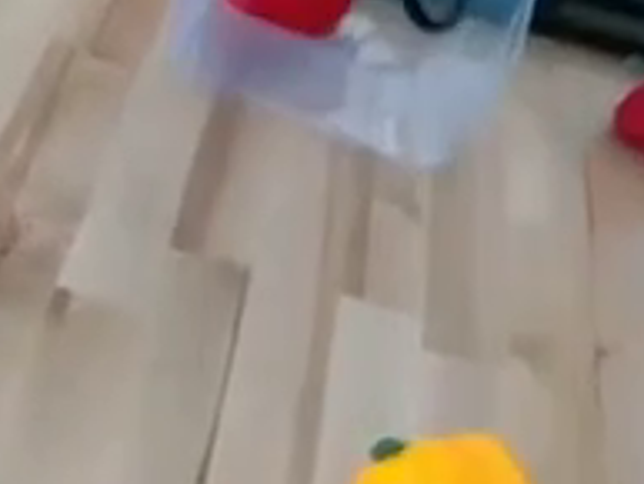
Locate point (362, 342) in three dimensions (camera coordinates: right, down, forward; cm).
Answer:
(1.7, 4.7, 53.0)

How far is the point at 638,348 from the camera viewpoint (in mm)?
579

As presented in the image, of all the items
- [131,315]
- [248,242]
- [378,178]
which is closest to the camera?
[131,315]

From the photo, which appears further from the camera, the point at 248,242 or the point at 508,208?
the point at 508,208

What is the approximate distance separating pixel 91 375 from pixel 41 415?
30 millimetres

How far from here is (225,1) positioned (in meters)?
0.590

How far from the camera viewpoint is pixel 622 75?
755 millimetres

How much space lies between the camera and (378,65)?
592 millimetres

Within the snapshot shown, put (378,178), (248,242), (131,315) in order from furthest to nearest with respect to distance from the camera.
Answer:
(378,178), (248,242), (131,315)

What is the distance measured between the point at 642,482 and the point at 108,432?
24.3 cm

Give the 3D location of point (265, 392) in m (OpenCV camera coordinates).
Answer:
(-0.027, 0.066, 0.494)

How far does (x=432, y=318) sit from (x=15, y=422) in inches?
8.38

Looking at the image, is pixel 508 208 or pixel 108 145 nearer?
pixel 108 145

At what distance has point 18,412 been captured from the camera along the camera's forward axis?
1.480 ft

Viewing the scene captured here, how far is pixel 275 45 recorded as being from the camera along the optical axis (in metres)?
0.597

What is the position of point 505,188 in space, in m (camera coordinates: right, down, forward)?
(0.104, -0.032, 0.639)

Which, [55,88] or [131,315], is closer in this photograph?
[131,315]

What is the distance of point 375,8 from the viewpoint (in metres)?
0.651

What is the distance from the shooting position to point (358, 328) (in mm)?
534

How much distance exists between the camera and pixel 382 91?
0.592 meters

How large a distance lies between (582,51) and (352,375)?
35.6cm

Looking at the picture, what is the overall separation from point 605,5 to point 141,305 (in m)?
0.439

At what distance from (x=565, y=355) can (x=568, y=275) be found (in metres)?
0.058
